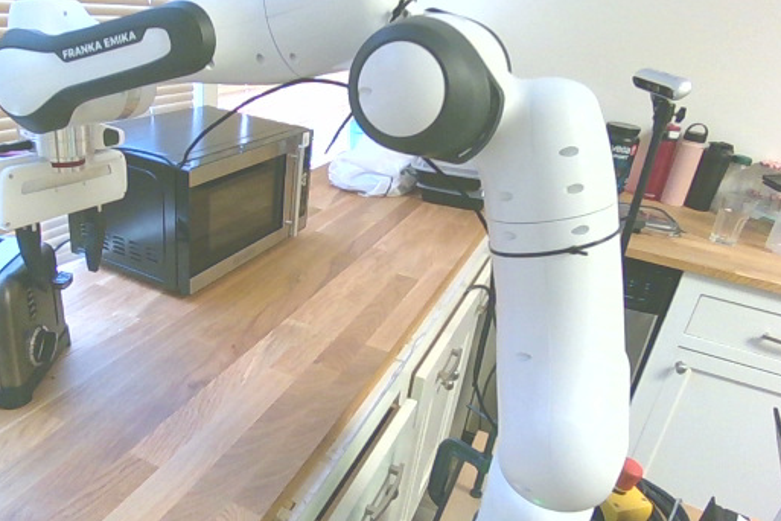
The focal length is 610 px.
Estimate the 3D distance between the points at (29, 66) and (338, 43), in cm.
29.6
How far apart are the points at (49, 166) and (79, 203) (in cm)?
7.0
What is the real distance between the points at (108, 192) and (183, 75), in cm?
33.9
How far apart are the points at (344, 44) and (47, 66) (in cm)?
28.2
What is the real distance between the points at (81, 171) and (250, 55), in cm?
35.7
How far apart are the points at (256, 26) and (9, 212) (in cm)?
38.5
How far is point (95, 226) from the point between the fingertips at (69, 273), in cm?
7.4
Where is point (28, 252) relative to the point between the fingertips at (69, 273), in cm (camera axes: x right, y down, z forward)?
-2.3, -2.7, -6.5
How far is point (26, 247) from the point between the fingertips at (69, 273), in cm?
7.9
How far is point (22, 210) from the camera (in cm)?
71.9
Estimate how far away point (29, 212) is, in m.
0.729
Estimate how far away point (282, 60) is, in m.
0.544
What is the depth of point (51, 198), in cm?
75.2
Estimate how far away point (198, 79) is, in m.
0.564
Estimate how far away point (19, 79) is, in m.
0.577
